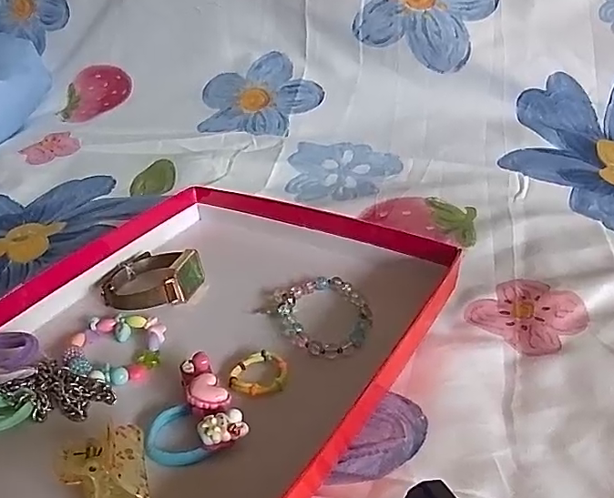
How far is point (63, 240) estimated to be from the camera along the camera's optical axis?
43.7 cm

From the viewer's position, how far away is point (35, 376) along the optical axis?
26.4cm

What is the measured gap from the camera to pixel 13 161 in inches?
24.55

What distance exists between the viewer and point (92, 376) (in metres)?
0.268

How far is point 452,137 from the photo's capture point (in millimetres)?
590

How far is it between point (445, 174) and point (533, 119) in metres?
0.157

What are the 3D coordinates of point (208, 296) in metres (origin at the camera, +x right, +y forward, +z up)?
(-0.061, 0.343, -0.029)

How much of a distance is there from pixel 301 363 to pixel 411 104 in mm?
418

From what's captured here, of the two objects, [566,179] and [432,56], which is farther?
[432,56]

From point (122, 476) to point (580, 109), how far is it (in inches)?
23.47

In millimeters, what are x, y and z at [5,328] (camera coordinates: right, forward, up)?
(-177, 295, -45)

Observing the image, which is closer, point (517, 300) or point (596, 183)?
point (517, 300)

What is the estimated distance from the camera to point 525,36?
58.0 cm

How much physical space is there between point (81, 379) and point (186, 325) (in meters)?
0.072

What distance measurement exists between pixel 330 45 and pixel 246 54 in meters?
0.105

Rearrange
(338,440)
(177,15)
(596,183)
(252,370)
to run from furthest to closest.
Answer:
(177,15) → (596,183) → (252,370) → (338,440)

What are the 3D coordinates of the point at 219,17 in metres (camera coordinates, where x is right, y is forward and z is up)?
(-0.095, 0.653, 0.289)

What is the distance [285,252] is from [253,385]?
13.5 cm

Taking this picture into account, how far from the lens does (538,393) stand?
0.917ft

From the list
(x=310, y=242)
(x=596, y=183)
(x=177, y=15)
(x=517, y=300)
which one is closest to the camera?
(x=517, y=300)

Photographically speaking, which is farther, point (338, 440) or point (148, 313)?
point (148, 313)

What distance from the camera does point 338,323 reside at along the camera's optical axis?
316mm

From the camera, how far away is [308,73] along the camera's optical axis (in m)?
0.646
